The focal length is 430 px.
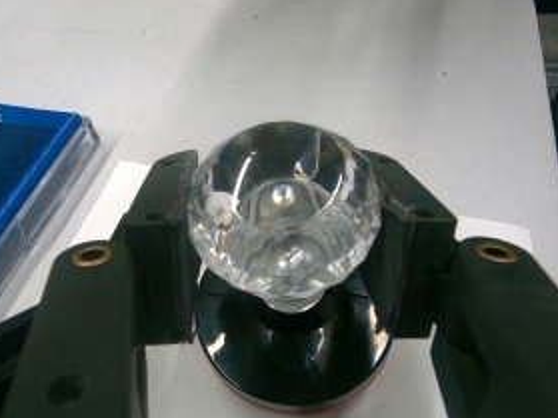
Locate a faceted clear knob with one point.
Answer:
(285, 211)

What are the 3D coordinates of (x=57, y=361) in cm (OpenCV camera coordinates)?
(-2.7, 1.9, 5.1)

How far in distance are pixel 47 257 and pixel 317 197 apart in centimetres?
11.0

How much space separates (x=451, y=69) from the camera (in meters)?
0.188

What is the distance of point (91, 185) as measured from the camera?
0.162 meters

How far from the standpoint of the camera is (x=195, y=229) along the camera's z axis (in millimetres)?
82

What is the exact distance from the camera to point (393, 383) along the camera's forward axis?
0.115 meters

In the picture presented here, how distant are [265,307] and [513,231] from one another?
0.089m

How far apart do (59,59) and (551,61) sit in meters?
1.311

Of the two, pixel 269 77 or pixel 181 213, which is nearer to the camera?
pixel 181 213

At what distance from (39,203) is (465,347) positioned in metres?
0.139

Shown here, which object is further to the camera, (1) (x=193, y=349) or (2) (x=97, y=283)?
(1) (x=193, y=349)

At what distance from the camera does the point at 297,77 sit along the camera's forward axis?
19.1cm

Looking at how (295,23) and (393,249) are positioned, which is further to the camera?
(295,23)

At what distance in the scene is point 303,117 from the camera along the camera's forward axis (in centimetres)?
17.6

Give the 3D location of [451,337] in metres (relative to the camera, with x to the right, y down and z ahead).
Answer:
(0.029, 0.022, 0.076)

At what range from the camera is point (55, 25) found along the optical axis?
0.233 m

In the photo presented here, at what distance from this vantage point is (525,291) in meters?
0.066
